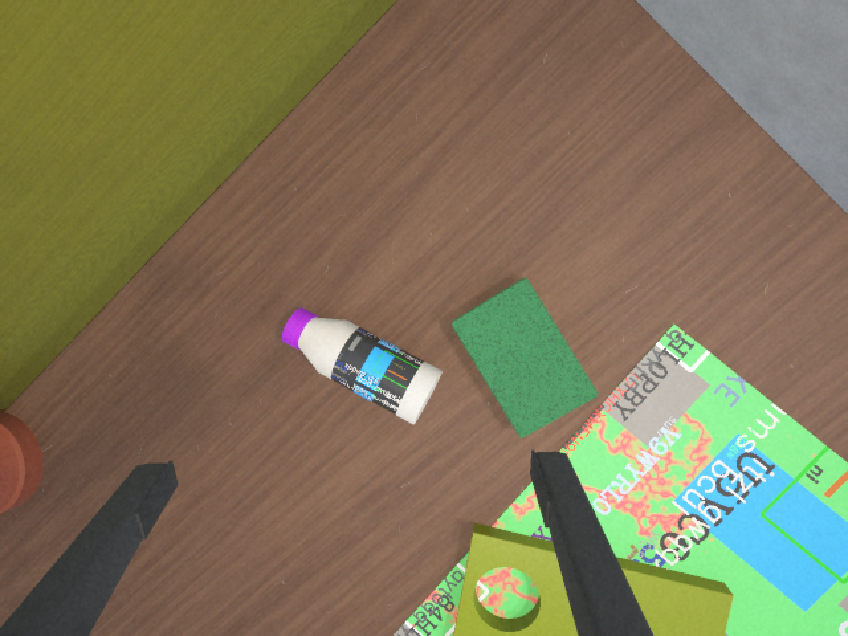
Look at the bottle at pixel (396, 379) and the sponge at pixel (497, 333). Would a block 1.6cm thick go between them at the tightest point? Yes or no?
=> Yes
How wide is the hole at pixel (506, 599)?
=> 5.0cm
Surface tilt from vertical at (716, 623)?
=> 90 degrees
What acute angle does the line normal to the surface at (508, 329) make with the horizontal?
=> 90 degrees
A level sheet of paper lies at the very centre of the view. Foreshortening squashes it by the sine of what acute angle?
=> 80 degrees
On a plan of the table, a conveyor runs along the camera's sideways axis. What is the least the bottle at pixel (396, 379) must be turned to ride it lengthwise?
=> 27 degrees
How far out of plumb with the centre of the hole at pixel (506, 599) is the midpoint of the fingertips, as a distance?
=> 19.5cm
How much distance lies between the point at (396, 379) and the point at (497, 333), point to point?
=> 8.0cm
